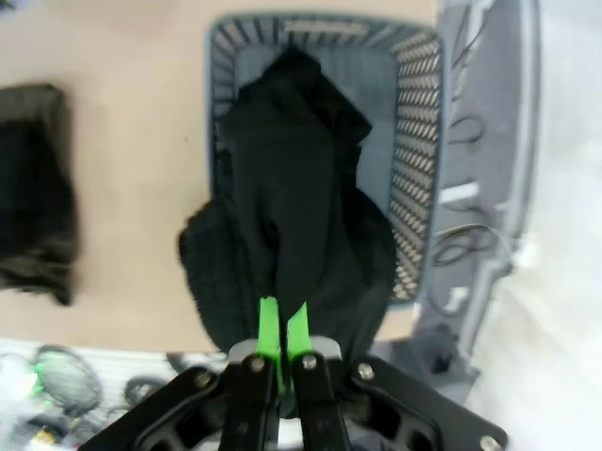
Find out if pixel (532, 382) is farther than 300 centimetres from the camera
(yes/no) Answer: No.
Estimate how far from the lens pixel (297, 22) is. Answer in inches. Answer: 10.7 inches.
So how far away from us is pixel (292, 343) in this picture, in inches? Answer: 4.6 inches.
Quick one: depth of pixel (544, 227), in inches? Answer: 49.1 inches.
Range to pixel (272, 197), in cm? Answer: 14.4 centimetres.
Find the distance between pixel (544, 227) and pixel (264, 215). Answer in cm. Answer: 155.3 centimetres.
